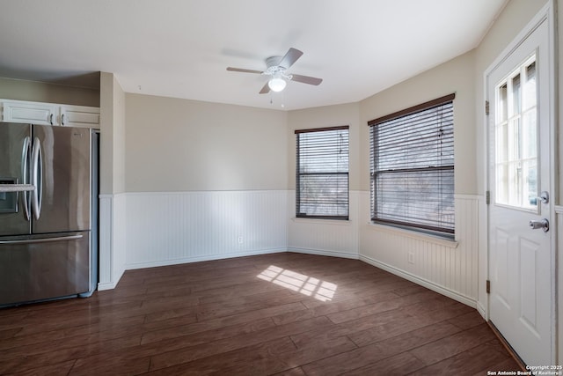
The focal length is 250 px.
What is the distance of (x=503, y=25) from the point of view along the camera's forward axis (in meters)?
1.88

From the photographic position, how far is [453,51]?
2457mm

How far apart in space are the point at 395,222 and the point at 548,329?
79.0 inches

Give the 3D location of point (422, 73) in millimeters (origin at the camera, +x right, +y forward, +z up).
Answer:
(1622, 2922, 1313)

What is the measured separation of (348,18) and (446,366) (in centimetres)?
256

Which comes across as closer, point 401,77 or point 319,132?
point 401,77

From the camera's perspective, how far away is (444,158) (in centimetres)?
275

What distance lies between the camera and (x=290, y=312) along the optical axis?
2.37 metres

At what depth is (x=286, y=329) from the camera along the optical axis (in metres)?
2.08

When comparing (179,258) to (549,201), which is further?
(179,258)

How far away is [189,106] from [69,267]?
2.53m

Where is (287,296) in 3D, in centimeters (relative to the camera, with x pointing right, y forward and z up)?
(6, 271, -115)

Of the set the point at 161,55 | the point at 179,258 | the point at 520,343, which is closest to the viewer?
the point at 520,343

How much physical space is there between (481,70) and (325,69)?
1.44 metres

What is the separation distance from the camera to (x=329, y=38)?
7.41 feet

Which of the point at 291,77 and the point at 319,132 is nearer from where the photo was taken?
the point at 291,77

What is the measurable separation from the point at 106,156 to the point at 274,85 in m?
2.10

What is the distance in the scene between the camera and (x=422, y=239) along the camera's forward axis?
292 cm

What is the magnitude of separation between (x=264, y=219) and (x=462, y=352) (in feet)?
10.0

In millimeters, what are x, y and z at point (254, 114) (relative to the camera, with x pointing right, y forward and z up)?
(-451, 4273, 1241)

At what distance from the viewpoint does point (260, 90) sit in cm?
329

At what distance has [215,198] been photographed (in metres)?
4.04

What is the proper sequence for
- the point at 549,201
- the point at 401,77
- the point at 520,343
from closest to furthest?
the point at 549,201 → the point at 520,343 → the point at 401,77
